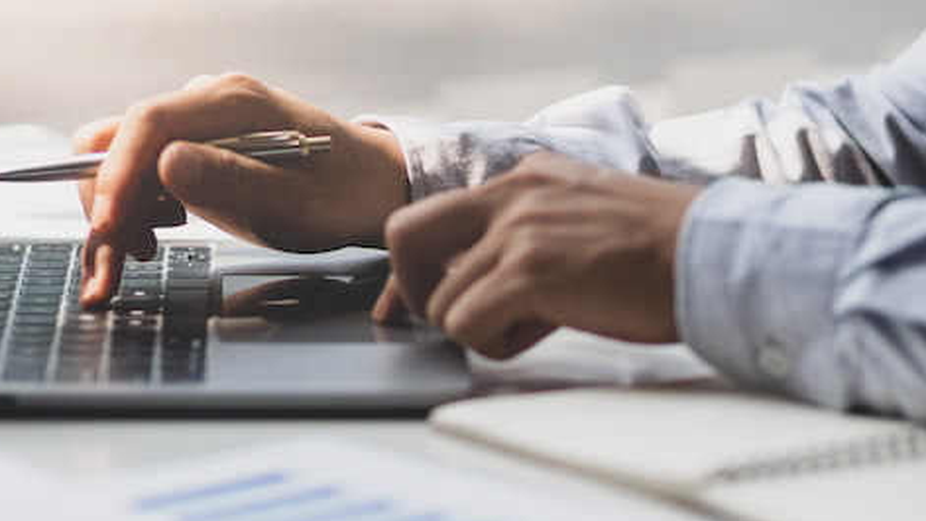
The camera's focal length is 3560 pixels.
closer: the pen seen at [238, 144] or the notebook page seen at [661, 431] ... The notebook page
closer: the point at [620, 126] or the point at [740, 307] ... The point at [740, 307]
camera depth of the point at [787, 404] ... 117 cm
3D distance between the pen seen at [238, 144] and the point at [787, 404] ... 31 cm
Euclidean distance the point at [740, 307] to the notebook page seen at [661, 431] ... 6 cm
